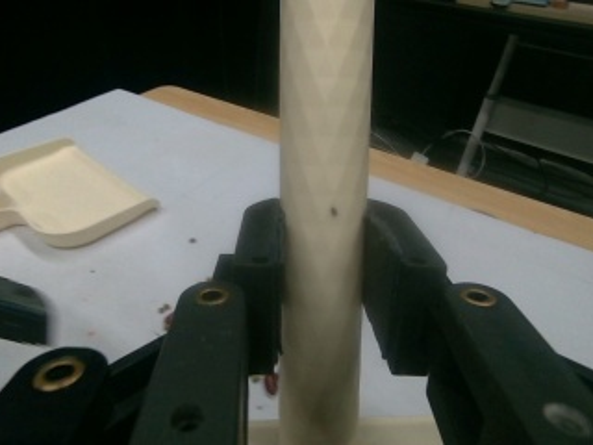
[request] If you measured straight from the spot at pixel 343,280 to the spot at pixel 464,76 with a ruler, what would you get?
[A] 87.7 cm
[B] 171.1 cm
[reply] B
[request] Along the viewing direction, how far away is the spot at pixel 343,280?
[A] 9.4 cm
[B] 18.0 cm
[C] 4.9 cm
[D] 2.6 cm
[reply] A
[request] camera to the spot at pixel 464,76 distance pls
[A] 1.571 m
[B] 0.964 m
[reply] A
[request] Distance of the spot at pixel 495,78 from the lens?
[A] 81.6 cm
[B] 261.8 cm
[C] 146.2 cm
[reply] C
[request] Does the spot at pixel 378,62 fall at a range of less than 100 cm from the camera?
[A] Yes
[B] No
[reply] B
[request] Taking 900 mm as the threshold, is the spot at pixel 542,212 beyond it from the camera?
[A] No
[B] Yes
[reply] A
